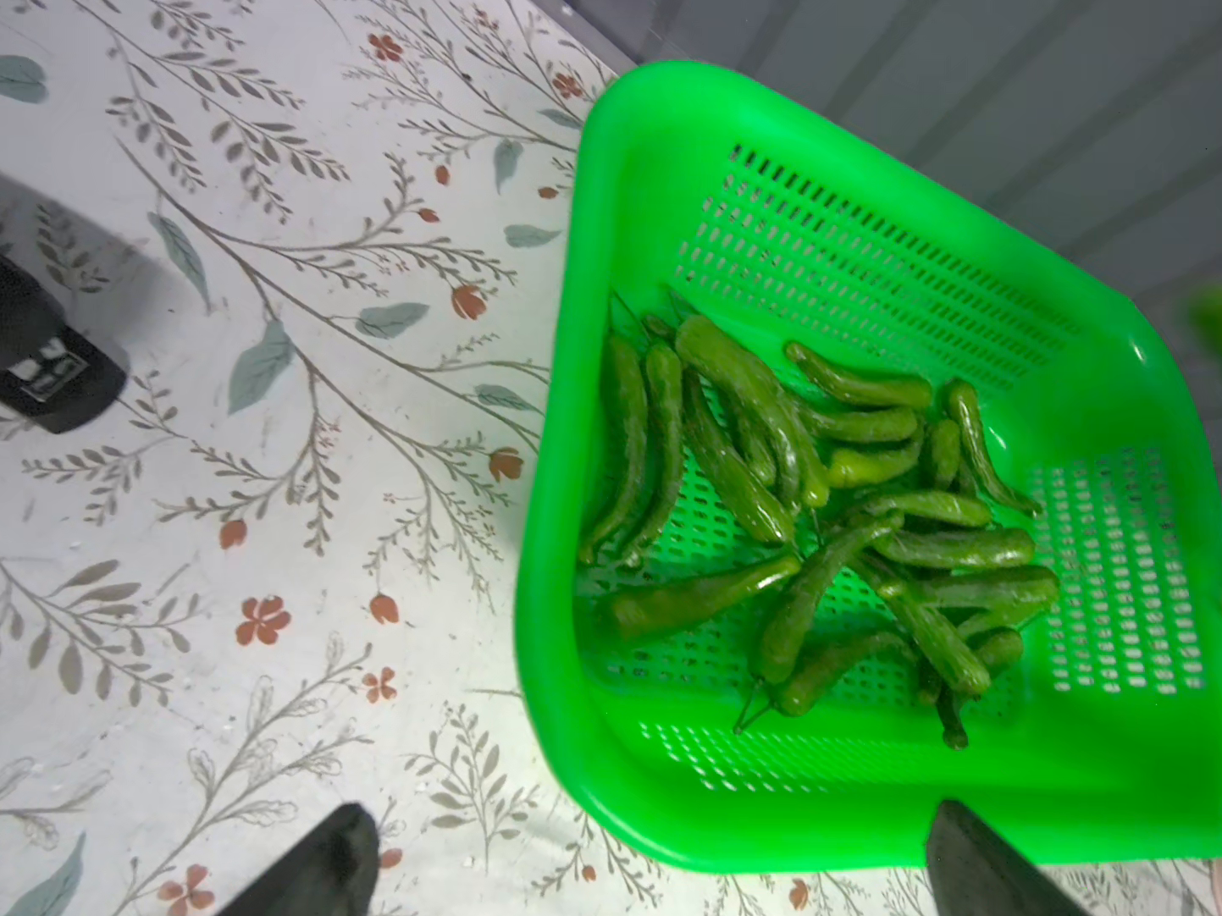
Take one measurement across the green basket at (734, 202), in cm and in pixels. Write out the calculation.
Physical size ~ 26.3 cm
Opposite edges: (874, 148), (897, 866)
Size in pixels = sqrt((897 - 874)**2 + (866 - 148)**2) = 718 px
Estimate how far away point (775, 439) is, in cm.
27.0
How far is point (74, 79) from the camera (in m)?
0.215
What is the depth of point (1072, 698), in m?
0.335
